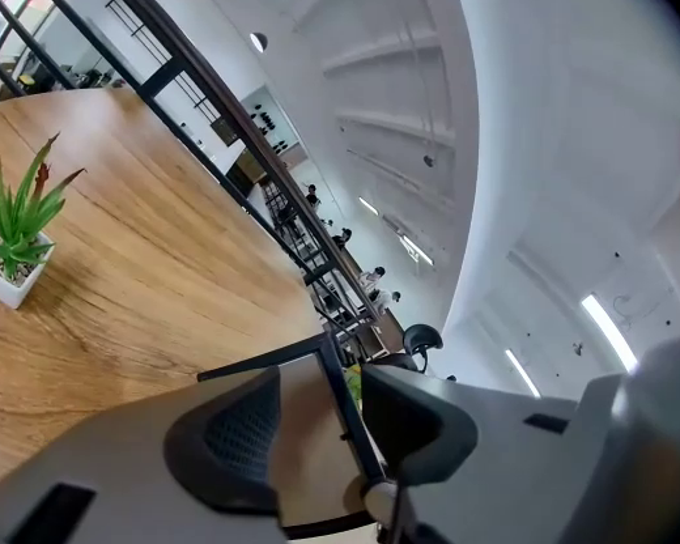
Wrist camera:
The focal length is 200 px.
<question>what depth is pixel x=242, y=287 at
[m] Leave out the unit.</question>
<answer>0.39</answer>
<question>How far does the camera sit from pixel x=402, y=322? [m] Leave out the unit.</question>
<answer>5.17</answer>
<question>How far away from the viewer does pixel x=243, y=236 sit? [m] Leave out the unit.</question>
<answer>0.55</answer>
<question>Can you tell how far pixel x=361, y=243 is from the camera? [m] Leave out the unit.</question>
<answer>5.83</answer>
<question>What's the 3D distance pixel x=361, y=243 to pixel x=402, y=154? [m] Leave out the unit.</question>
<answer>2.69</answer>
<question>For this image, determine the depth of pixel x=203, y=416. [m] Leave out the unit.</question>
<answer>0.04</answer>
